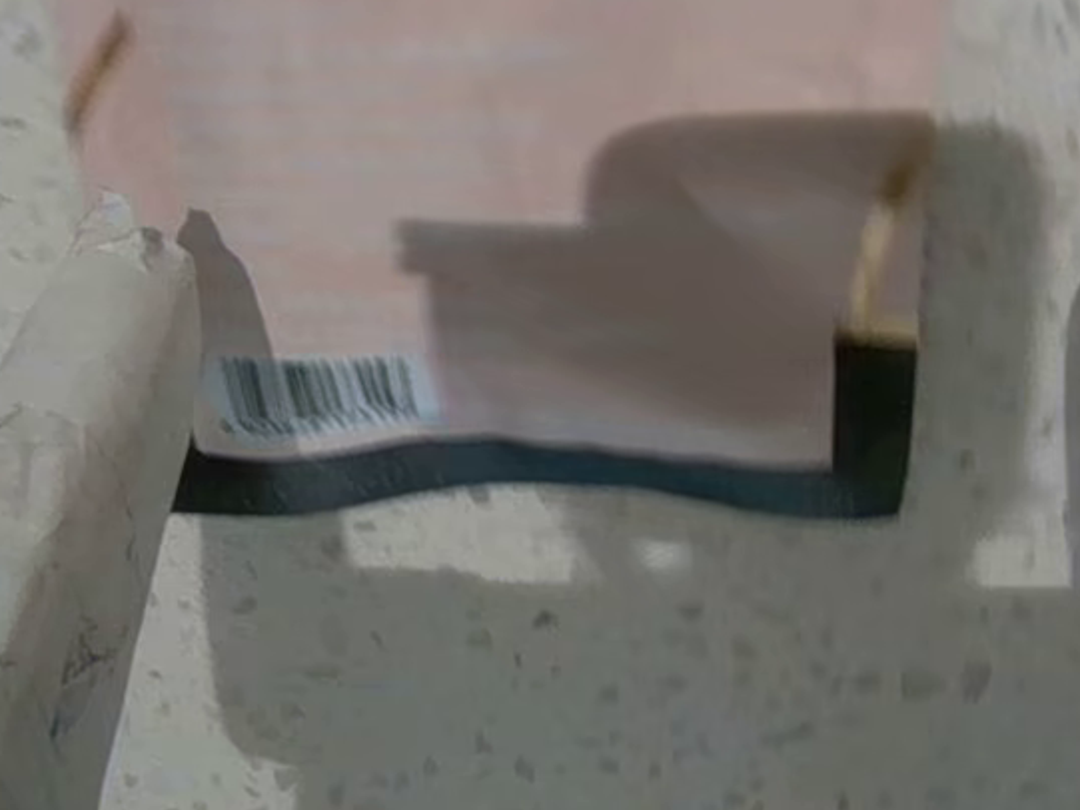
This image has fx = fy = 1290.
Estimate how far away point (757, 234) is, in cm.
12.7
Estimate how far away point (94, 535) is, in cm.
9.0
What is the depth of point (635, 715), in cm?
15.3
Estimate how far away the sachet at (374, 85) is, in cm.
12.8
